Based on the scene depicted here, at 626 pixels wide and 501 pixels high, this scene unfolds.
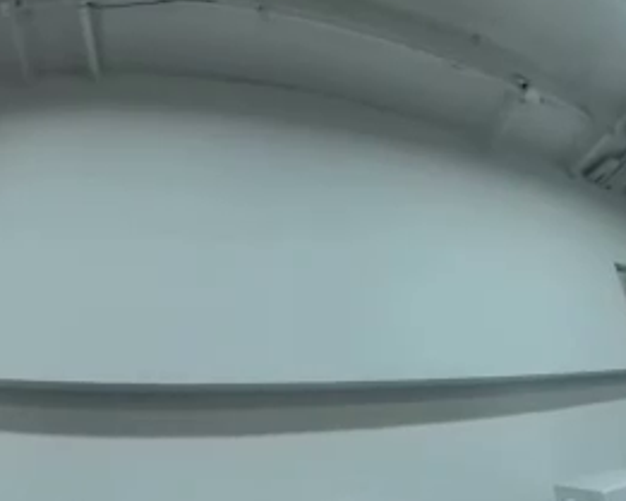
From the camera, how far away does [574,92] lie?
1.980 m

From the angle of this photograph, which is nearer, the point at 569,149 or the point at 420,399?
the point at 420,399

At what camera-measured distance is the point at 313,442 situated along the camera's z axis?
128.5cm

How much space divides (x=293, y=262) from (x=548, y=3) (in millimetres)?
1952

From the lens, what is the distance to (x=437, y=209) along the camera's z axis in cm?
182.5

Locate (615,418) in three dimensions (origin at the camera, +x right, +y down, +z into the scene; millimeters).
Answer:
(1630, 913, 1380)

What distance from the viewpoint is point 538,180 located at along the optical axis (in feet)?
7.099

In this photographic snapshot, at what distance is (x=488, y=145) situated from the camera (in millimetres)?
2258

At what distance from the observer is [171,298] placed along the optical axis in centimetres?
139.4

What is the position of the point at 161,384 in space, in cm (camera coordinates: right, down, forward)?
(-52.7, 42.1, 122.3)

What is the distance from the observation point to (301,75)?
211.9 centimetres

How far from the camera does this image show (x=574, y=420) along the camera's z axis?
1.369 meters

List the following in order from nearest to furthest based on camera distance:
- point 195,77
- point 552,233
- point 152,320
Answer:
point 152,320 < point 552,233 < point 195,77

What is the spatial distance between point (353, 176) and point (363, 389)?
1038 mm

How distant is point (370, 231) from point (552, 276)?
1.051 meters

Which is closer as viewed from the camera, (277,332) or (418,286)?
(277,332)

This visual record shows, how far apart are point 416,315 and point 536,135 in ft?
5.632

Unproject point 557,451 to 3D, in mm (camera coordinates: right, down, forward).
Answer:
(1116, 964, 1274)

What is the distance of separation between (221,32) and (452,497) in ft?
8.118

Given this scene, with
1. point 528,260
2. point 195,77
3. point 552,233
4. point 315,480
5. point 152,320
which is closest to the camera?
point 315,480

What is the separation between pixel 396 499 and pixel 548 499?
75.4 centimetres

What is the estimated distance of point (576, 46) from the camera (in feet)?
5.772

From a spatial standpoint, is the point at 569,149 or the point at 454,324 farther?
the point at 569,149
